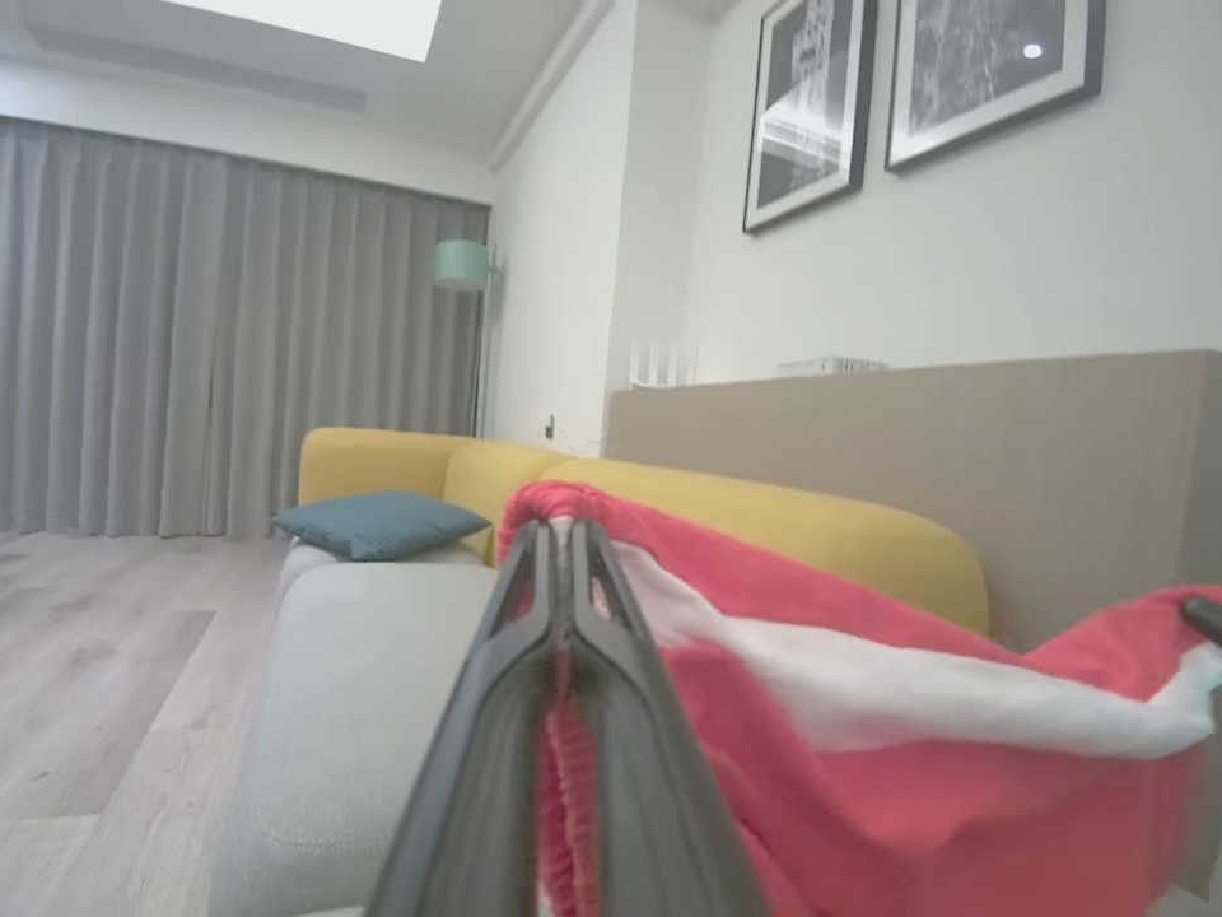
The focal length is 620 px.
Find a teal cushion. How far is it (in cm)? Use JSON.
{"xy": [396, 524], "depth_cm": 176.8}
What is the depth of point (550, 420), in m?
2.543
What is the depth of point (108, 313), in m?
3.176
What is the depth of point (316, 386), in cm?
357.0
